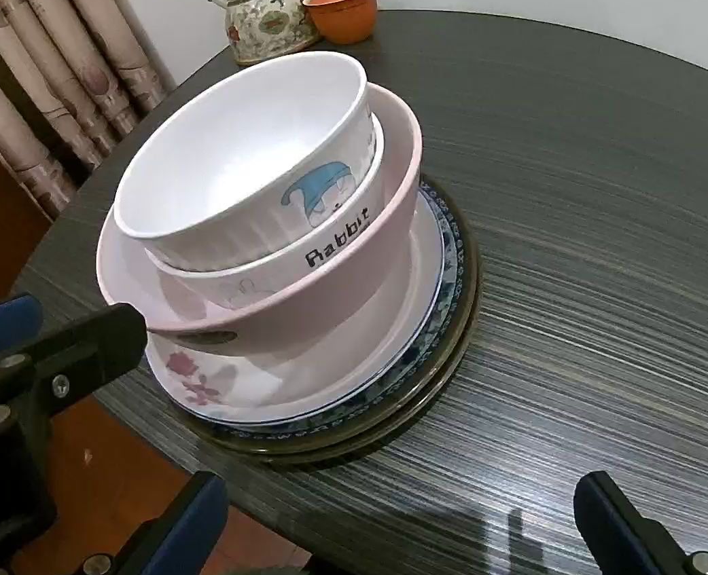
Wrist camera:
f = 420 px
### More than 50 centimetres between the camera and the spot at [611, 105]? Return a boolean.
False

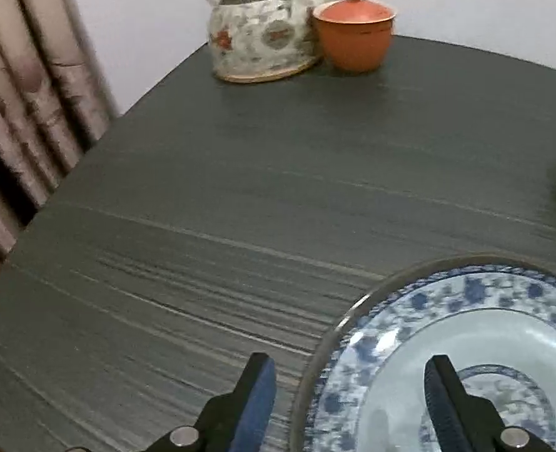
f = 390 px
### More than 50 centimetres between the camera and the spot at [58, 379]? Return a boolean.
False

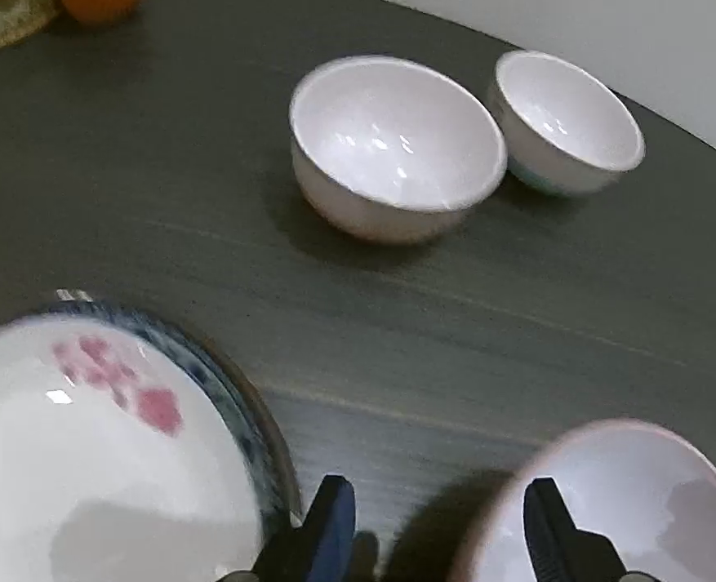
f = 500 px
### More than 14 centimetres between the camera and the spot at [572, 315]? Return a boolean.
True

